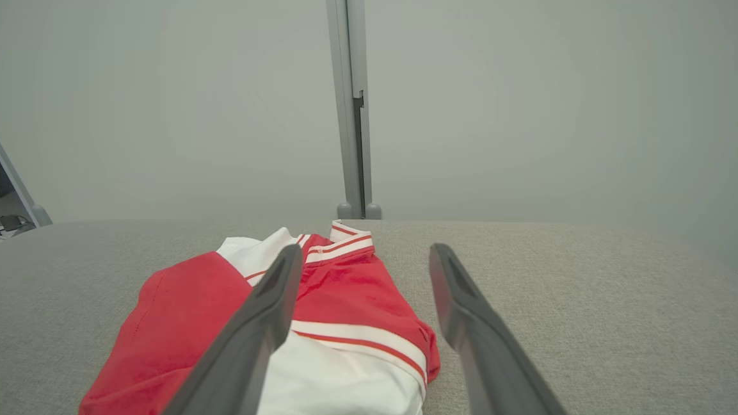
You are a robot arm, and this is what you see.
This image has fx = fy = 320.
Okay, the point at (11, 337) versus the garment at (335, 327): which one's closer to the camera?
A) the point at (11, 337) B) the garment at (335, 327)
B
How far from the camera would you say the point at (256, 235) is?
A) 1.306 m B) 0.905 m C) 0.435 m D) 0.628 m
C
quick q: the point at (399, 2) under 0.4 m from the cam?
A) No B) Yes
A
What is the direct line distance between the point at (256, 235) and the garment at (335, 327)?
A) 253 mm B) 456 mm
A
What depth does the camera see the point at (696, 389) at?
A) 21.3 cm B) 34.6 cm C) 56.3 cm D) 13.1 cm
A
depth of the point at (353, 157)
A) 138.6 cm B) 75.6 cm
B
